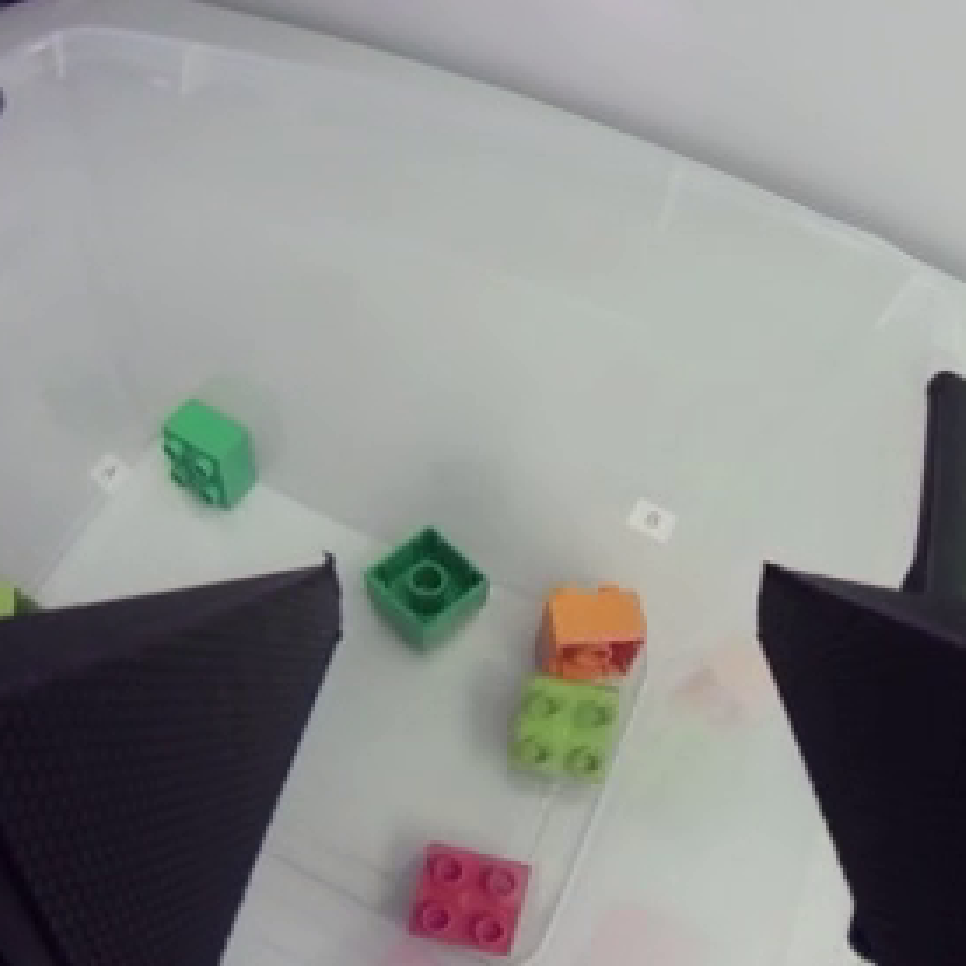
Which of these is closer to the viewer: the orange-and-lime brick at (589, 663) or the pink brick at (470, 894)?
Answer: the pink brick
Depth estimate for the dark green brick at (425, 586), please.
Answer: 276 mm
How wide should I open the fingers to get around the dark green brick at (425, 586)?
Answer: 36 mm
